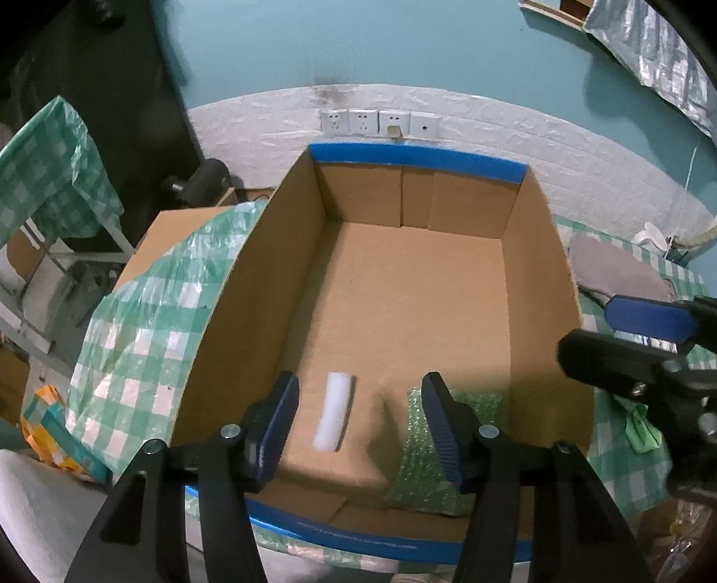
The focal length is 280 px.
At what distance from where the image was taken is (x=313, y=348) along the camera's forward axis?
0.254 metres

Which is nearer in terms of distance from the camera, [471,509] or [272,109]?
[471,509]

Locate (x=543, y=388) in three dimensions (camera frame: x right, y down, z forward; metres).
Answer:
(0.130, 0.066, 0.156)

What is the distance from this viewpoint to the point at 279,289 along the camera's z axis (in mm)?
240

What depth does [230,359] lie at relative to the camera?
17.6 cm

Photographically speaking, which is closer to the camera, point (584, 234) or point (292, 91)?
point (584, 234)

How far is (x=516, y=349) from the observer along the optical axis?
21.9cm

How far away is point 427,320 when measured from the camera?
260 mm

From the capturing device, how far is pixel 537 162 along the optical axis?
0.628 m

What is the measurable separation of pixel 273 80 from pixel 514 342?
83.8 cm

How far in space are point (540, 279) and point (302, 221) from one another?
22.4cm

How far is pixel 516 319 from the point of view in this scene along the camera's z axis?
23.0 centimetres

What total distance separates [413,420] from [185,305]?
0.290 m

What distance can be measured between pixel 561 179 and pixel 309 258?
32.12 inches

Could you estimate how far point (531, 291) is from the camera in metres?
0.203

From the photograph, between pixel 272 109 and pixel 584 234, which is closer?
pixel 584 234

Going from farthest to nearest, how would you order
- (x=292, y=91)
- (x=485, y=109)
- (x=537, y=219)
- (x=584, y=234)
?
1. (x=292, y=91)
2. (x=485, y=109)
3. (x=584, y=234)
4. (x=537, y=219)

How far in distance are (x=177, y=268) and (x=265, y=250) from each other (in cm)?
19.9

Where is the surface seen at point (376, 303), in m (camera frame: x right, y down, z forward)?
(0.017, 0.012, 0.274)

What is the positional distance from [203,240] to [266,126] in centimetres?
60.9

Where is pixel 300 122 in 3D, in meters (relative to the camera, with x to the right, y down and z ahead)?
(-0.171, -0.506, 0.712)

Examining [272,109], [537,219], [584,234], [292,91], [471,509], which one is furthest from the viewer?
[272,109]

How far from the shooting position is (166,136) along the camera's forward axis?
0.642 metres
